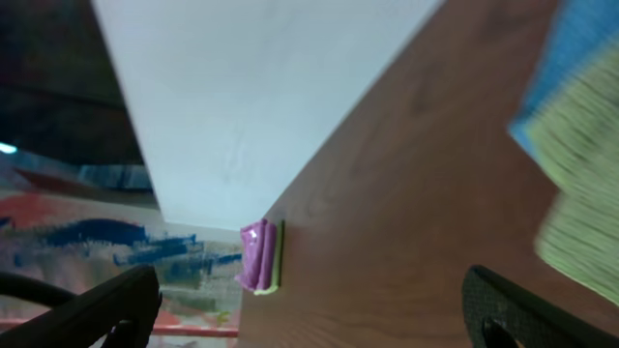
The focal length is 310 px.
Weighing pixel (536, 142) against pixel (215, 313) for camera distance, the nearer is pixel (536, 142).
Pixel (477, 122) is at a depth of 24 cm.
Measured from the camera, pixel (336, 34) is 39 cm away.
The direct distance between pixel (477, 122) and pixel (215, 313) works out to 142 cm.
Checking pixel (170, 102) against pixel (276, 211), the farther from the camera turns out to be pixel (276, 211).
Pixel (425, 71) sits 31 cm from the camera.
